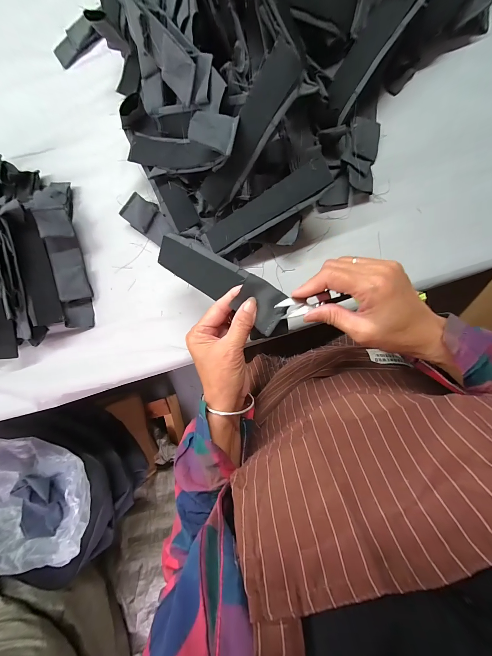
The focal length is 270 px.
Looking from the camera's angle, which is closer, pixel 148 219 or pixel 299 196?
pixel 299 196

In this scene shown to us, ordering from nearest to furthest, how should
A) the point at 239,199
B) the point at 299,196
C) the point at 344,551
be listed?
the point at 344,551 → the point at 299,196 → the point at 239,199

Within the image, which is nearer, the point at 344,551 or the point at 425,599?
the point at 425,599

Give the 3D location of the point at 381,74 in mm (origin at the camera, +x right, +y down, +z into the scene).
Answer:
(182, -341, 358)

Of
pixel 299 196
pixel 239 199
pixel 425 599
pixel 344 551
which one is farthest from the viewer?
pixel 239 199

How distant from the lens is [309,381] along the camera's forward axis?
0.36 m

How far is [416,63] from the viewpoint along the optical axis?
380mm

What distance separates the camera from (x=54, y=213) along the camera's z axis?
42.0 centimetres

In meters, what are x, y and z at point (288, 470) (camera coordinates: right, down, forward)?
(0.032, 0.107, 0.199)

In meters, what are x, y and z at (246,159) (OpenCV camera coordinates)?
(0.000, -0.212, 0.335)

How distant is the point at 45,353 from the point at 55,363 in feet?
0.09

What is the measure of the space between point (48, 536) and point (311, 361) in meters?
0.88

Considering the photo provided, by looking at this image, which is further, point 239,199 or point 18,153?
point 18,153

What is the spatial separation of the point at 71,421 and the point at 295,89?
921mm

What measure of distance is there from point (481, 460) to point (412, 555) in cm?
6.9

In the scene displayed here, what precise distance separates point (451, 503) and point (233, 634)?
0.14 m

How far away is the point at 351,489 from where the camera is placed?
0.579ft

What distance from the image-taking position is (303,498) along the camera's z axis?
0.586 ft

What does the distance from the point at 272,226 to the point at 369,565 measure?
0.35 m

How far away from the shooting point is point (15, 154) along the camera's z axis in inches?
18.45

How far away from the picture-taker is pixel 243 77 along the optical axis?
1.006 feet

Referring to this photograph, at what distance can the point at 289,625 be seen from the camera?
134 mm

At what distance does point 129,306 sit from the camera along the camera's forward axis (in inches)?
17.59
